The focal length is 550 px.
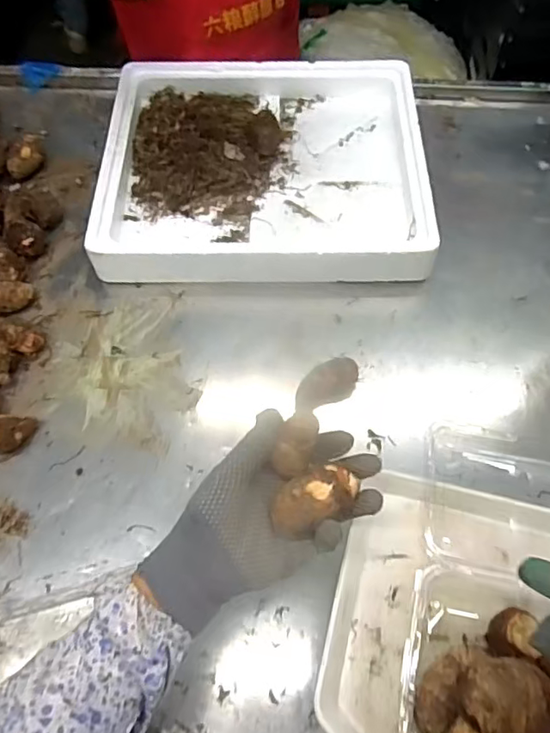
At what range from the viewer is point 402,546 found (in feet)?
1.443

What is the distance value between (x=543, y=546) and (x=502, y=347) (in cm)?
29.1

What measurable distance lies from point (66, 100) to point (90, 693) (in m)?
0.940

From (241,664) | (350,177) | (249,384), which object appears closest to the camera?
(241,664)

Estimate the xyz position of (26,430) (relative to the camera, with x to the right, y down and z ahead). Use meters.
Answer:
(-0.277, 0.072, 0.617)

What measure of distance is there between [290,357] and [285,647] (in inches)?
12.51

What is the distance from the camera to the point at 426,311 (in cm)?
70.3

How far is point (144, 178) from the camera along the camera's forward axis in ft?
2.632

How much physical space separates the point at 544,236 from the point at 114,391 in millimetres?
614

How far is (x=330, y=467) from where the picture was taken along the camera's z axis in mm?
387

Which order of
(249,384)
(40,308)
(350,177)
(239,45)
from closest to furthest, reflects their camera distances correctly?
(249,384), (40,308), (350,177), (239,45)

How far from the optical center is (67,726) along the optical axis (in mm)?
320

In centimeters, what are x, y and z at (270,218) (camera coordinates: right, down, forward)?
(-0.6, -20.3, 76.8)

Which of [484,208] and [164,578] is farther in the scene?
[484,208]

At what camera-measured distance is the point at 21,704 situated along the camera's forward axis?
1.060 ft

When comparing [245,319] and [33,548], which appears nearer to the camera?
[33,548]

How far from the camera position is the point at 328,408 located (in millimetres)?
638

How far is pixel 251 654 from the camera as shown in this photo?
511 millimetres

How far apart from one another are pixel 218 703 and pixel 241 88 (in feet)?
2.783

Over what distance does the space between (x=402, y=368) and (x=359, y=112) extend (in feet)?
1.506

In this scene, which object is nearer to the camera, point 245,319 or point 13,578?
point 13,578

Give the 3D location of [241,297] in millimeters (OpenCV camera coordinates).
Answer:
(-42, -88, 718)

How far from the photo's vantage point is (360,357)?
0.667m
